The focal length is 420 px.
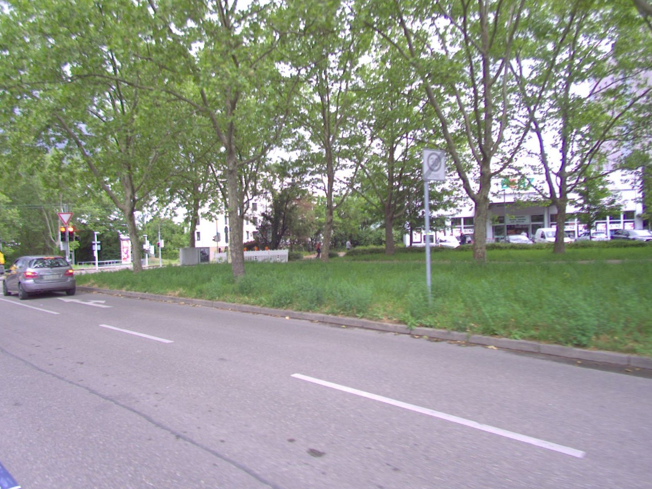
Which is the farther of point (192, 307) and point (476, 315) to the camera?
point (192, 307)

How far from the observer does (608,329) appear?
5.84 metres

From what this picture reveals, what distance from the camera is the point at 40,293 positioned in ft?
48.9

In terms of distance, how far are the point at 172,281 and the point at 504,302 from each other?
39.3 ft

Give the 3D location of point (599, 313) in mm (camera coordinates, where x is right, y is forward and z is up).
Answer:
(3635, 5711, -894)

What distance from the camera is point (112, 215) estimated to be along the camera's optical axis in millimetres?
68879

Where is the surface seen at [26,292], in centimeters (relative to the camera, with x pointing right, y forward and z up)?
(-1079, 1468, -168)

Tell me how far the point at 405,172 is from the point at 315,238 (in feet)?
60.9

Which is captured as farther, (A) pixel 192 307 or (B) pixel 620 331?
(A) pixel 192 307

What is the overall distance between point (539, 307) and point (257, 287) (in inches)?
256

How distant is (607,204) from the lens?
32723 millimetres

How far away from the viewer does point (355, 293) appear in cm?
819

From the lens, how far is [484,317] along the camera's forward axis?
699 cm

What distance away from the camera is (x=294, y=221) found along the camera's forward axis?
3593 centimetres

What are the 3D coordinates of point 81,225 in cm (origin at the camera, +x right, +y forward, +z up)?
(-4449, 7448, 338)

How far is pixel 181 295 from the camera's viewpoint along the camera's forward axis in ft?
41.0

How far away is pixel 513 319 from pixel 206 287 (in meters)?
8.39

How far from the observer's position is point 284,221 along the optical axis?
35.4 m

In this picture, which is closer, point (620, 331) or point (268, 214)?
point (620, 331)

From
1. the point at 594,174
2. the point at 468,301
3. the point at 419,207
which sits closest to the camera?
the point at 468,301

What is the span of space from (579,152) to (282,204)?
22.6 m

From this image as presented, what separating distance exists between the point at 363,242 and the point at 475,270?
1508 inches

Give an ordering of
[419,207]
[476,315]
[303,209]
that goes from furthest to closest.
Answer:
[303,209]
[419,207]
[476,315]
